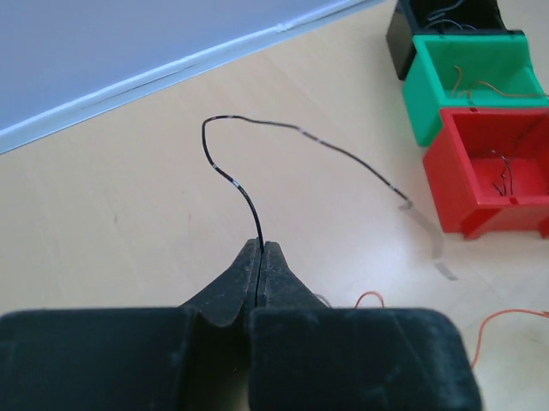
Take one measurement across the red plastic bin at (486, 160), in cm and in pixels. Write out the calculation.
Real size: about 12.9 cm
Edge pixels: (486, 109), (486, 232)
Size in the image = 232 - 109 = 123 px
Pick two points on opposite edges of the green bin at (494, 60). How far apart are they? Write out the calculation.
Real size: about 16.3 cm
Edge pixels: (404, 97), (529, 55)
Size in the image = sqrt((529 - 404)^2 + (97 - 55)^2) = 132 px
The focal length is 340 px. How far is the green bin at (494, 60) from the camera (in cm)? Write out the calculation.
Depth = focal length * real size / size in the image = 340 * 16.3 / 132 = 42.0 cm
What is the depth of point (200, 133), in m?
0.421
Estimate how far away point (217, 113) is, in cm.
43.8
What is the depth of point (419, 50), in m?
0.394
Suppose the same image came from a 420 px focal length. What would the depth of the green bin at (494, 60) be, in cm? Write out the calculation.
Depth = focal length * real size / size in the image = 420 * 16.3 / 132 = 51.9 cm
